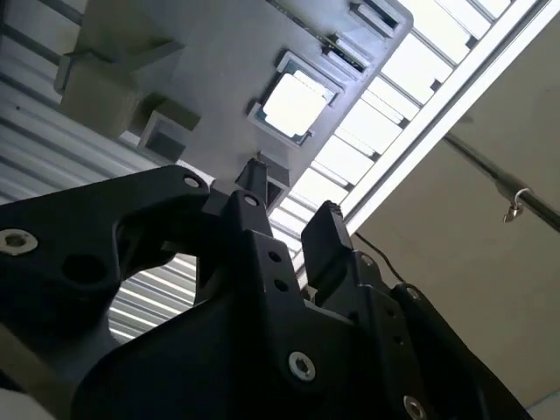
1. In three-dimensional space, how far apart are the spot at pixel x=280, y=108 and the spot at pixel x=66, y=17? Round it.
7 in
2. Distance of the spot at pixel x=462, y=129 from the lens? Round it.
46 in
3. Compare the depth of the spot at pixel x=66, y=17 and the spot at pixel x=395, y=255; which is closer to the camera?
The spot at pixel x=66, y=17
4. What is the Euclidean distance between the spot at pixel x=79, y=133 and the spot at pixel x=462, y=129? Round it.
47 in
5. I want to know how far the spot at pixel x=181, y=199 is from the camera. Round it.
4 in
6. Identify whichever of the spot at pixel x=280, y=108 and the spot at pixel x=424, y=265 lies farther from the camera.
The spot at pixel x=424, y=265
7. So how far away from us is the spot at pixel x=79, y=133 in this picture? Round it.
13 in
